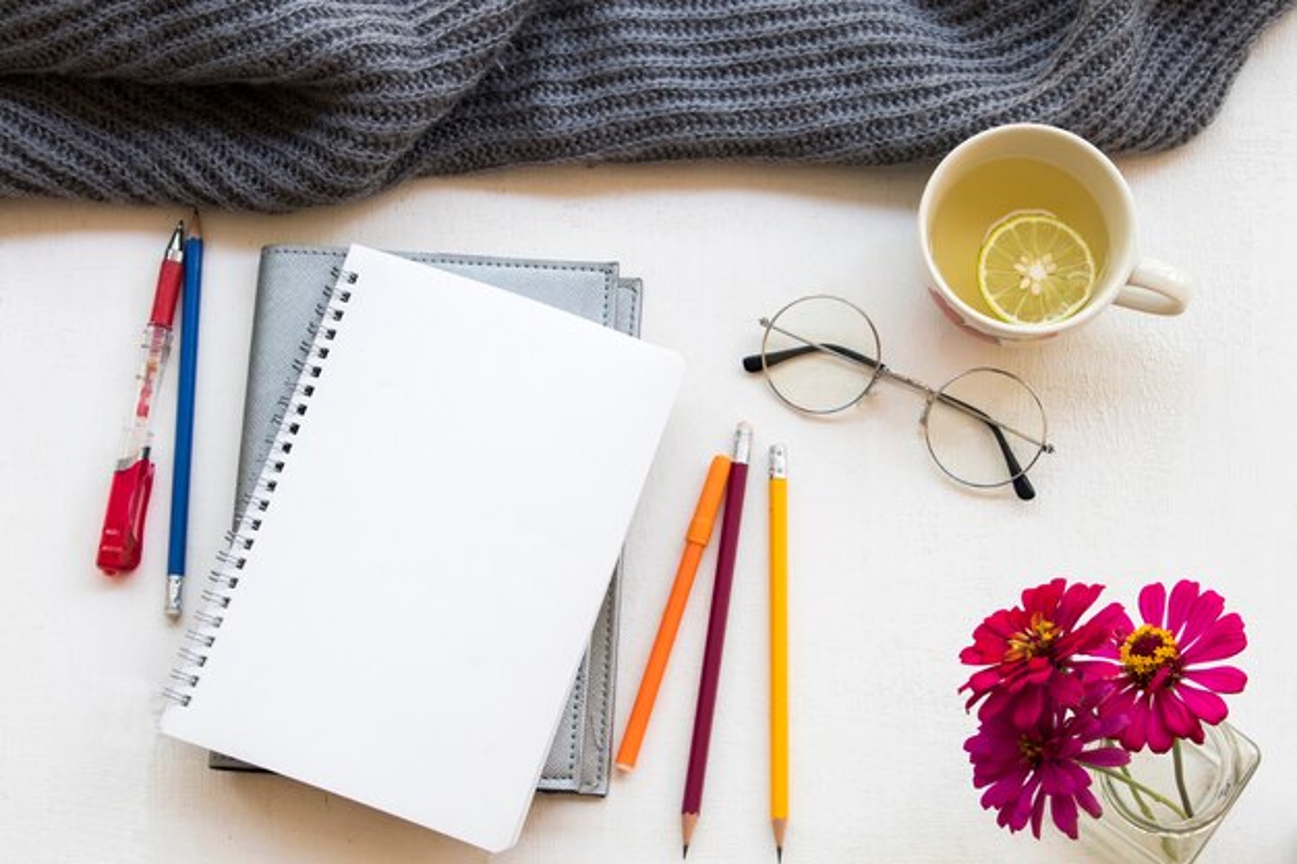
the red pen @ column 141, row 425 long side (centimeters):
15
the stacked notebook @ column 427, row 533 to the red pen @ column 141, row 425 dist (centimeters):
14
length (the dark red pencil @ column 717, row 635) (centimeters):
18
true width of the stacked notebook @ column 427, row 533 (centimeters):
15
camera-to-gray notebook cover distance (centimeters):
87
